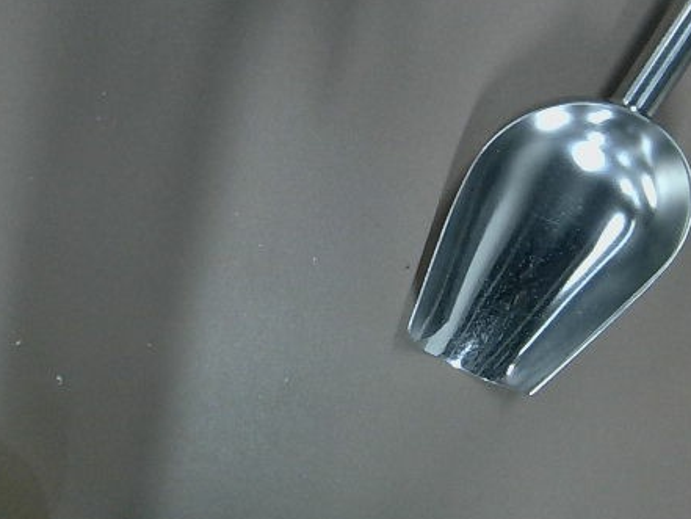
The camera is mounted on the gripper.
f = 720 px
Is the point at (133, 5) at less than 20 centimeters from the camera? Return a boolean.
false

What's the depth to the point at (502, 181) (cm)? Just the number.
32.2

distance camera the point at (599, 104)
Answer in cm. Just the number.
29.6

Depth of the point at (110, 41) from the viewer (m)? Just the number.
0.327

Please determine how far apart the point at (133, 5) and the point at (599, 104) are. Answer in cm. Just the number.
20.9

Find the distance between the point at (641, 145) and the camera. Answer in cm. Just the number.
30.2

